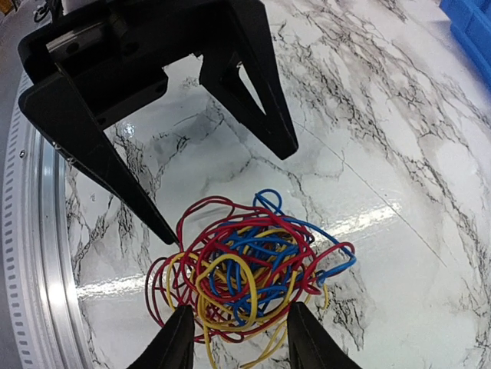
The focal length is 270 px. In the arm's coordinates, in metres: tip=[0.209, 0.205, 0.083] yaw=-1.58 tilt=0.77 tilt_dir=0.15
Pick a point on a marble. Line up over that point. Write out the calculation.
Marble: at (389, 169)
Going straight down, the gripper lands at: (249, 307)
Error right in the image: about 0.100 m
Error up in the image: about 0.081 m
Image right, in the arm's axes = (cos(yaw), sin(yaw)) = (cos(-1.58), sin(-1.58)) = (-0.009, -1.000)
Image up, in the arm's axes = (-sin(yaw), cos(yaw)) = (1.000, -0.009)
Move = error right * image right + error up * image up = 0.100 * (-0.009, -1.000) + 0.081 * (1.000, -0.009) = (0.080, -0.101) m
New position = tip + move = (0.209, 0.205) + (0.080, -0.101) = (0.289, 0.104) m
Length of the move = sqrt(0.080^2 + (-0.101)^2) = 0.129 m
Lined up to begin with (within 0.02 m)? 0.129 >= 0.02, so no
